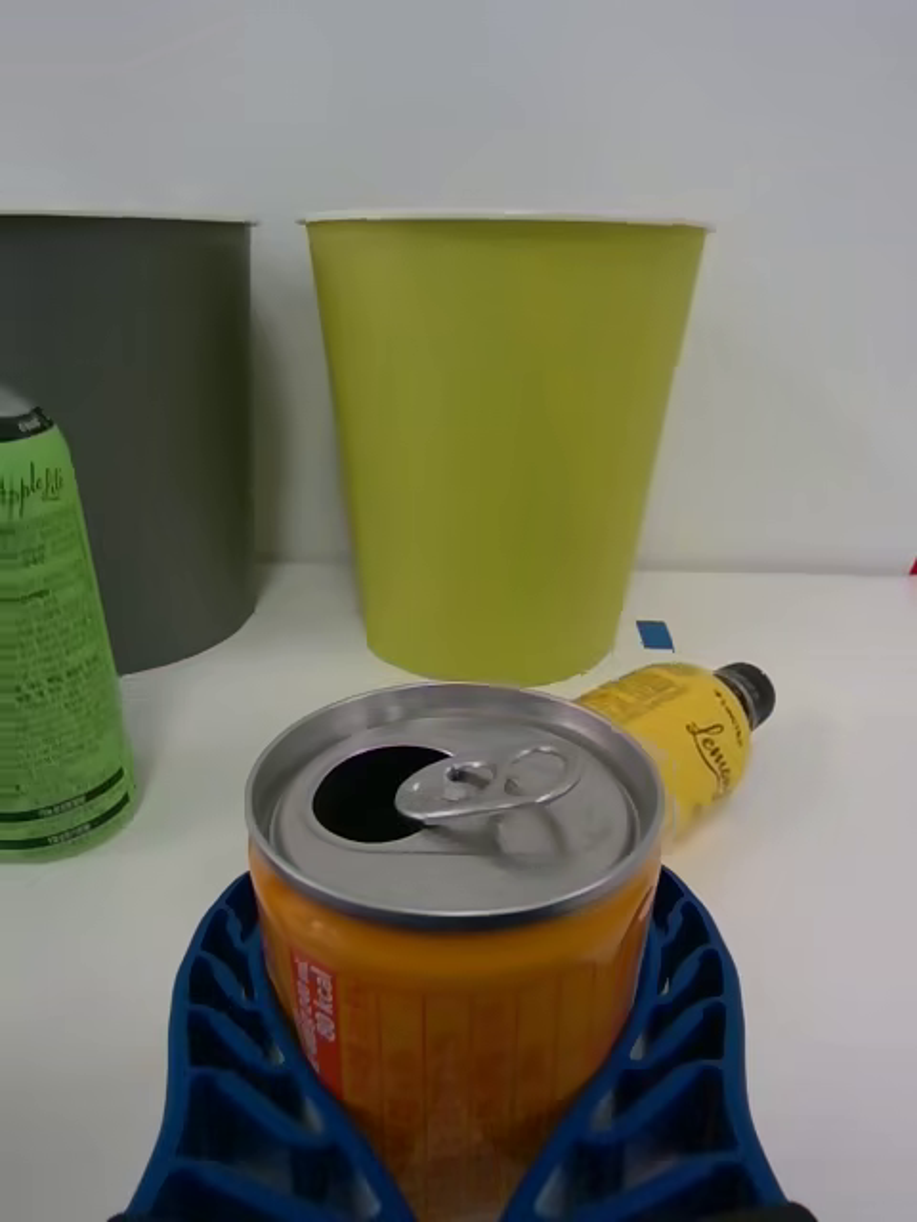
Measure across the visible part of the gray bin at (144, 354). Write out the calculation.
Physical size ≈ 22.8 cm
Opposite edges: (124, 217), (129, 671)
Apparent size = sqrt((129 - 124)^2 + (671 - 217)^2) = 454 px
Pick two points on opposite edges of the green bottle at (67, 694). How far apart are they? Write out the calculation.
Physical size ≈ 15.3 cm
Opposite edges: (67, 449), (67, 854)
Apparent size = 854 - 449 = 405 px
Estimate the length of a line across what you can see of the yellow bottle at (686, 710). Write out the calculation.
Physical size ≈ 5.5 cm
Opposite edges: (655, 664), (736, 782)
Apparent size = sqrt((736 - 655)^2 + (782 - 664)^2) = 143 px
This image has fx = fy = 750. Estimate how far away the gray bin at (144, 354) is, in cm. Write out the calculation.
Depth = focal length * physical size / apparent size = 750 * 22.8 / 454 = 37.7 cm
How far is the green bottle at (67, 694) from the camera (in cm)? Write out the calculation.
Depth = focal length * physical size / apparent size = 750 * 15.3 / 405 = 28.3 cm
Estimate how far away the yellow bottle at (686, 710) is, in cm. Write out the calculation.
Depth = focal length * physical size / apparent size = 750 * 5.5 / 143 = 28.8 cm
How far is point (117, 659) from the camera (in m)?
0.410
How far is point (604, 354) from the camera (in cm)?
32.1
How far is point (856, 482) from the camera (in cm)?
52.9
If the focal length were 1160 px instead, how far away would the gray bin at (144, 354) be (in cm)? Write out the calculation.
Depth = focal length * physical size / apparent size = 1160 * 22.8 / 454 = 58.3 cm
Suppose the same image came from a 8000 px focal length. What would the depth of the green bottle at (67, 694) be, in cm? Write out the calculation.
Depth = focal length * physical size / apparent size = 8000 * 15.3 / 405 = 302.2 cm
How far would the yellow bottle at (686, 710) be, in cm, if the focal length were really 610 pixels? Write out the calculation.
Depth = focal length * physical size / apparent size = 610 * 5.5 / 143 = 23.5 cm
